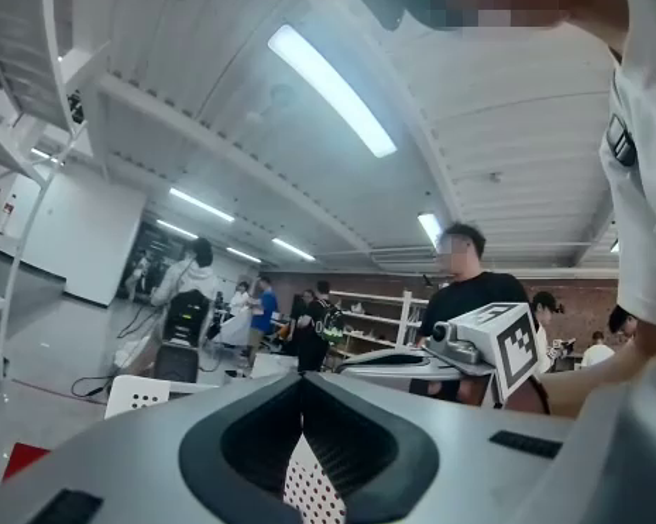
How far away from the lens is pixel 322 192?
10.390 ft

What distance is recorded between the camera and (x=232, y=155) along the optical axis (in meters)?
2.410

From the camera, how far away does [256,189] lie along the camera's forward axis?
3400mm

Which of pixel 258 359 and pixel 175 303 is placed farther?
pixel 258 359

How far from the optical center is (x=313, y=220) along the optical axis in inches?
163.50

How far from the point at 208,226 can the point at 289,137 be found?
13.271 ft

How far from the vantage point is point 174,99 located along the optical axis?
169.6 centimetres

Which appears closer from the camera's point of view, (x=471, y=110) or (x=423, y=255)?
(x=471, y=110)

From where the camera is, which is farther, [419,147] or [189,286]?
[419,147]

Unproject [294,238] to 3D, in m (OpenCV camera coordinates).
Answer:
(-0.826, -0.575, 5.161)

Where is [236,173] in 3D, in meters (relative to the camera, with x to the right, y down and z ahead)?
(-1.428, -1.417, 3.050)

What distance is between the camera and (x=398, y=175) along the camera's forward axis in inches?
97.30

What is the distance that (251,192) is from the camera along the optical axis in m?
3.534

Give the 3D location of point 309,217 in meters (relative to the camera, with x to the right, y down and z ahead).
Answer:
(-0.346, -0.859, 4.051)

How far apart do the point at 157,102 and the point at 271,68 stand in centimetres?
148.8

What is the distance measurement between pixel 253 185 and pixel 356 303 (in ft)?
11.489

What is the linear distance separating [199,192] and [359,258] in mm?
3884

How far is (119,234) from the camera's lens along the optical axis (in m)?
3.664

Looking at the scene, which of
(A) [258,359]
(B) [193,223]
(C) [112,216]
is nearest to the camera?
(A) [258,359]

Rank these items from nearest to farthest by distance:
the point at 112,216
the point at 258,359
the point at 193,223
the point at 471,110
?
the point at 471,110 < the point at 258,359 < the point at 112,216 < the point at 193,223

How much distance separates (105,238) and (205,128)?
4.027m

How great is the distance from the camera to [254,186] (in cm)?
333.5

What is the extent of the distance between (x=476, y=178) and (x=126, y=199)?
6691mm
